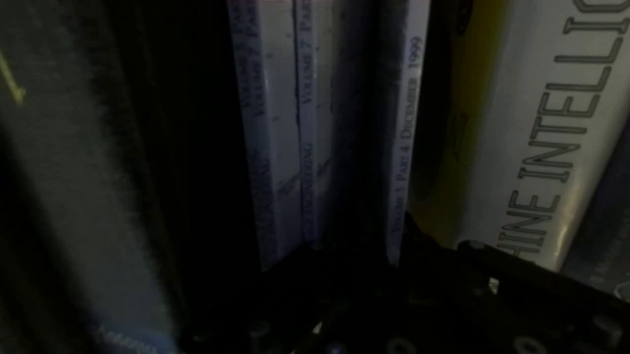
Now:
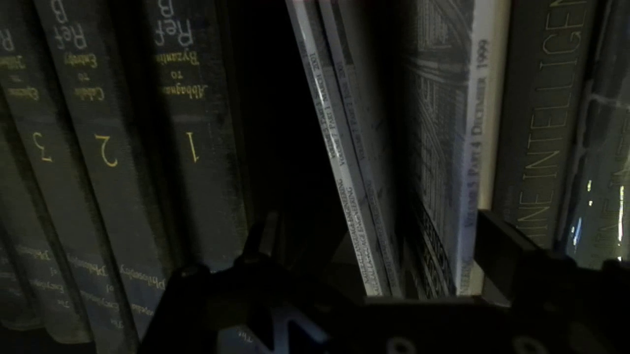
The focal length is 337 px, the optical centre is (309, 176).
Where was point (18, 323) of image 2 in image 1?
out of view
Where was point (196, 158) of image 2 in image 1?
[15, 94]
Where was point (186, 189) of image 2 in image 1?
[20, 172]
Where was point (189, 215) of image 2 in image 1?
[43, 230]
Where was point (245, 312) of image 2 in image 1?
on the gripper
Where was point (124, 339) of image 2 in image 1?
out of view
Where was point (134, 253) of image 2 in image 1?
out of view
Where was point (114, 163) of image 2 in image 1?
out of view
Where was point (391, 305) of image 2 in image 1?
on the gripper
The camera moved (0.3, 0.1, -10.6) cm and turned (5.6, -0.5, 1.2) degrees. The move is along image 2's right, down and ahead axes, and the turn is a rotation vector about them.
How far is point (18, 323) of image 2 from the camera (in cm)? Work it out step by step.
In image 1: out of view, so can't triangulate
Depth by eye ≈ 27.0 cm
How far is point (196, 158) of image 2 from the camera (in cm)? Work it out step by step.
In image 1: (15, 94)
Lens distortion: small
Corrected for the turn = (15, 94) rotated by (-5.6, 0.5, -1.2) degrees = (24, 135)
Parallax in x = 24 - 196 = -172 px
Pixels from centre = 24 - 309 = -285 px
Depth = (focal length × move right - pixels from centre × move ahead) / parallax = (337 × 0.3 - (-285) × (-10.6)) / (-172) = (101.1 - 3021) / (-172) = -2919.9 / (-172) = 17.0 cm
